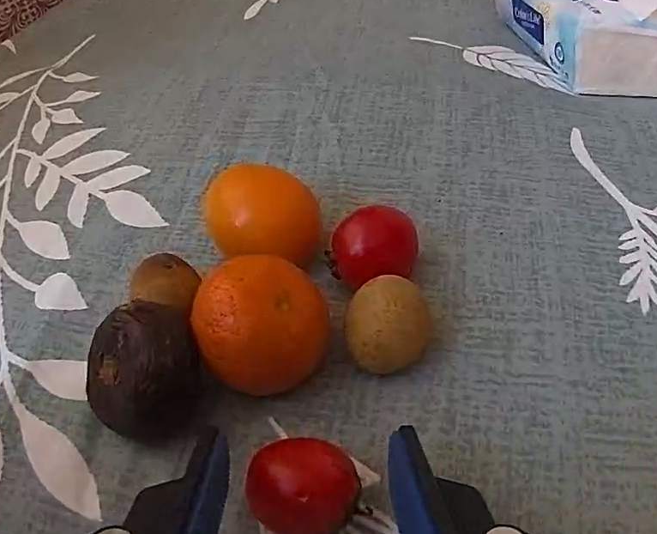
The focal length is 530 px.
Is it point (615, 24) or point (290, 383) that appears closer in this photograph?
point (290, 383)

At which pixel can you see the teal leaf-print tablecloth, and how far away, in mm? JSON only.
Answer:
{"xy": [482, 263], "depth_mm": 184}

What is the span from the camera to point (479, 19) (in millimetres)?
342

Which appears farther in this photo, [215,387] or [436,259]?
[436,259]

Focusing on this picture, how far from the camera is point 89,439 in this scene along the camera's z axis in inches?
5.74

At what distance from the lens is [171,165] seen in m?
0.240

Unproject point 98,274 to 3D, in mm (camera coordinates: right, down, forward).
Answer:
(-91, 2, 195)

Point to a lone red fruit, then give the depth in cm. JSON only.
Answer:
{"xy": [304, 488], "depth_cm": 11.4}

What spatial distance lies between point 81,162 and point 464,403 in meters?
0.221

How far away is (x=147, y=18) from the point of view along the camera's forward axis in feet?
1.307

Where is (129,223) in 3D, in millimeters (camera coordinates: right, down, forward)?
(-84, -19, 214)

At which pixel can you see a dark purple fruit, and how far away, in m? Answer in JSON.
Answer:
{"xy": [143, 368], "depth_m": 0.132}

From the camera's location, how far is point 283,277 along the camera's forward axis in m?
0.145

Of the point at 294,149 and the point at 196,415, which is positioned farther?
the point at 294,149

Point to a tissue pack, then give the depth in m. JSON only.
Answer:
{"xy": [598, 23], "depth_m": 0.233}

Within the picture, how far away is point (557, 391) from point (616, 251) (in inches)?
2.78

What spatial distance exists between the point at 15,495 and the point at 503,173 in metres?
0.222

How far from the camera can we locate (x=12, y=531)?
0.403 ft

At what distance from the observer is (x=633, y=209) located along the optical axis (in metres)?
0.197

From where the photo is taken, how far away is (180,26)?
370mm

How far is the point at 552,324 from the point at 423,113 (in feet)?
0.429
